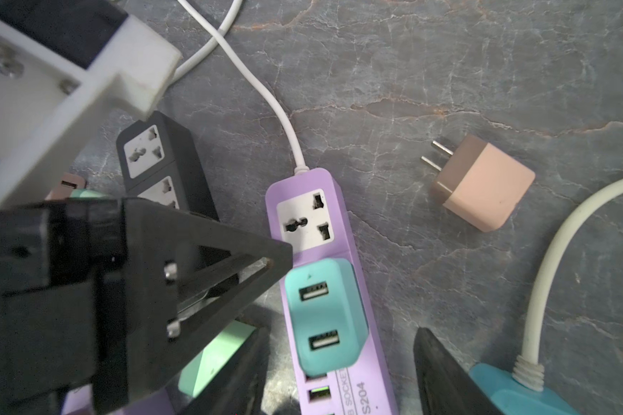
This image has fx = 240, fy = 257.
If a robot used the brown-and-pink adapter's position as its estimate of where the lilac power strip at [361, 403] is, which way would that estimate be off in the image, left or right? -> right
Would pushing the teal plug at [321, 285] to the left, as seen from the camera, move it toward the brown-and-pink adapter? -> no
